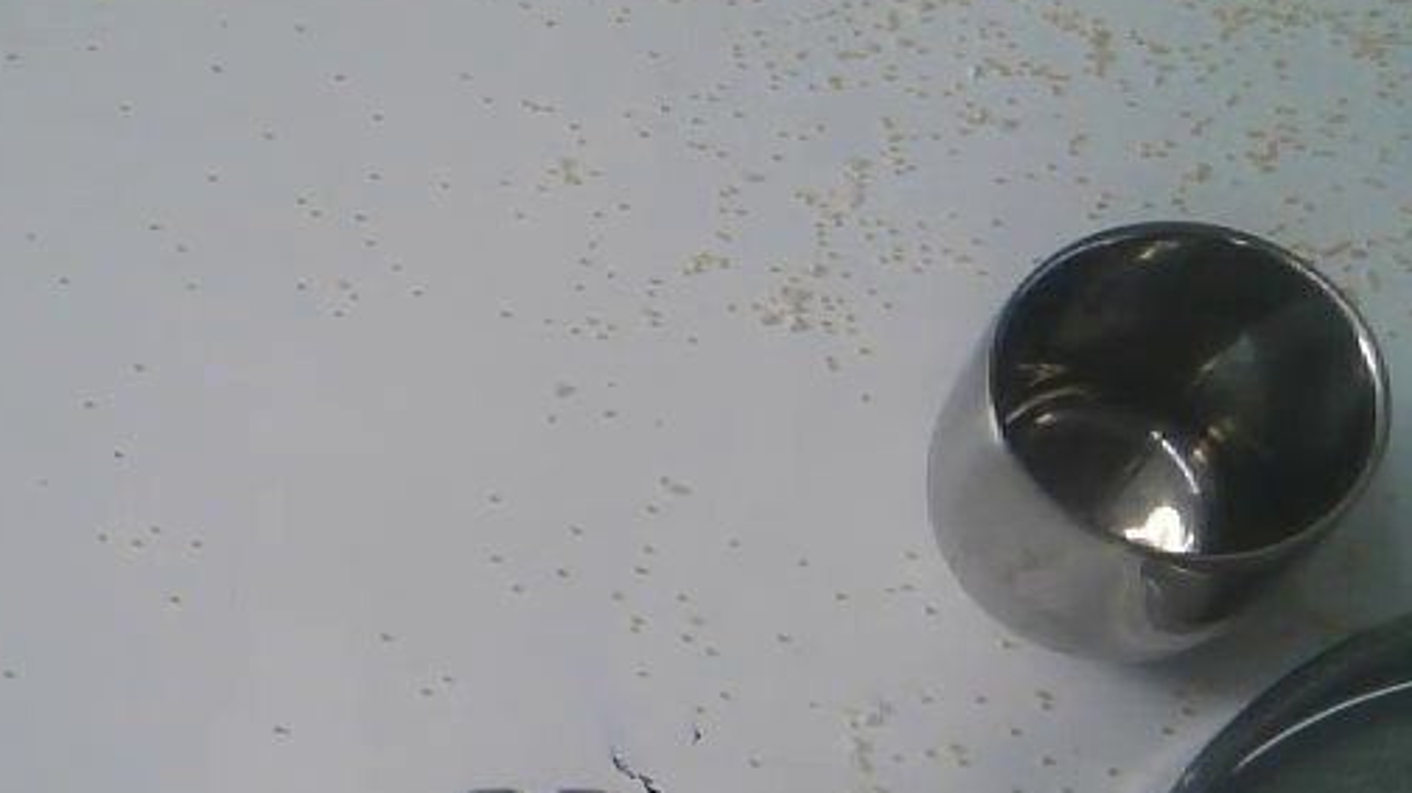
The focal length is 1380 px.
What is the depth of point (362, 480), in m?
0.34
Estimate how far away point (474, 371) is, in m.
0.35
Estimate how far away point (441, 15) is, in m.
0.40
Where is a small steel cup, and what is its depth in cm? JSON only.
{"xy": [1164, 421], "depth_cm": 30.4}
